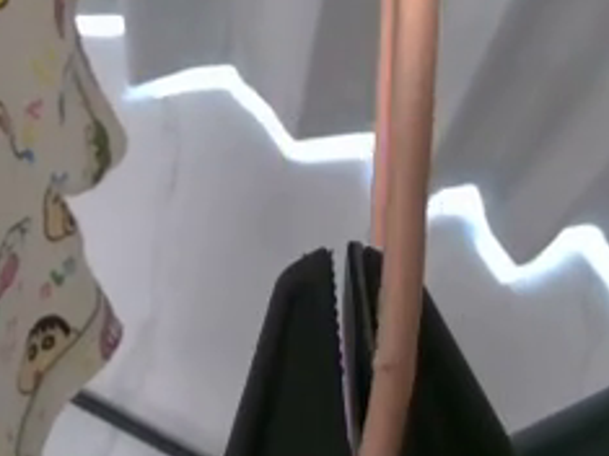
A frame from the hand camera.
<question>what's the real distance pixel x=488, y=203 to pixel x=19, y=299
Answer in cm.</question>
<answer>84.8 cm</answer>
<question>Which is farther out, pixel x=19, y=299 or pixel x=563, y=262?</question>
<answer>Pixel x=563, y=262</answer>
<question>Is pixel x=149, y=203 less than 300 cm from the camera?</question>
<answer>Yes</answer>
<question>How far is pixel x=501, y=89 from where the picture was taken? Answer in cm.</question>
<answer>98.2 cm</answer>
